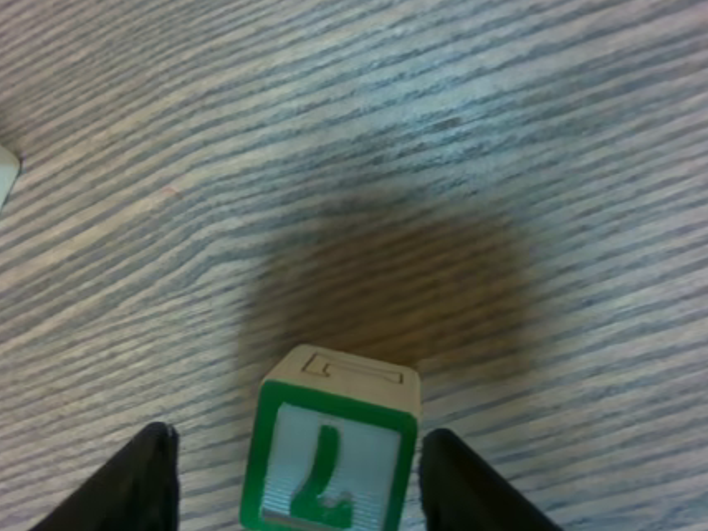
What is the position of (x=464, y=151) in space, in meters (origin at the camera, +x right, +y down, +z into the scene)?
(0.024, -0.025, 0.119)

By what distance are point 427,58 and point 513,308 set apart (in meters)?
0.058

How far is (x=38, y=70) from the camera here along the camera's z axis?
0.129 metres

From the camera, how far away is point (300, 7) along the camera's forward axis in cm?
12.1

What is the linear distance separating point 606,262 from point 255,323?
7.9cm

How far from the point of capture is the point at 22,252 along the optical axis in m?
0.133

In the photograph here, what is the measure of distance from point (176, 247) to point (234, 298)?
0.019 m

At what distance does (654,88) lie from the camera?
4.51 inches

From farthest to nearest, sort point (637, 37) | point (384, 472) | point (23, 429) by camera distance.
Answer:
point (23, 429) > point (637, 37) > point (384, 472)

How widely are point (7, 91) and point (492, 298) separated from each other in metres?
0.130

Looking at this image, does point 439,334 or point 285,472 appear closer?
point 285,472

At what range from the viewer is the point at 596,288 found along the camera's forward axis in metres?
0.119

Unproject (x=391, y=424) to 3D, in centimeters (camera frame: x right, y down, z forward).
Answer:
(0.6, 2.7, 9.4)

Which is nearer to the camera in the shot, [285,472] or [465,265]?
[285,472]

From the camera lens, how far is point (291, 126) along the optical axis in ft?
0.403

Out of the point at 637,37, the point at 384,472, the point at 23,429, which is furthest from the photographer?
the point at 23,429

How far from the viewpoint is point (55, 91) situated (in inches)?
5.06

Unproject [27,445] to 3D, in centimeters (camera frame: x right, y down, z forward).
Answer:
(-8.7, 4.8, 13.6)

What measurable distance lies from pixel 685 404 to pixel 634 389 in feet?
0.034

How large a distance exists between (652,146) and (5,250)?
0.509 ft

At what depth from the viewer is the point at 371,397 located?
0.323ft

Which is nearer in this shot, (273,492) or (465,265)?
(273,492)

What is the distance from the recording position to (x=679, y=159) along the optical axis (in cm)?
11.5
